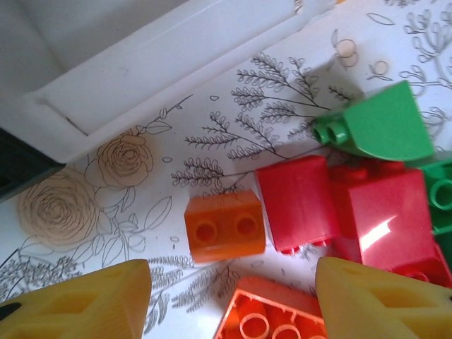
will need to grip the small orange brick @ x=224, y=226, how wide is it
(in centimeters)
Approximately 3 centimeters.
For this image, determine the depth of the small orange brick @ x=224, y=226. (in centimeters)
Approximately 11 centimeters.
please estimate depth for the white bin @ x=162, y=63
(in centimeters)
Approximately 9 centimeters.
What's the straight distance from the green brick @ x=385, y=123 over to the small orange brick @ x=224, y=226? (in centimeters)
Approximately 7 centimeters.
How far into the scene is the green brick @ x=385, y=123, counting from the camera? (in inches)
Approximately 4 inches.
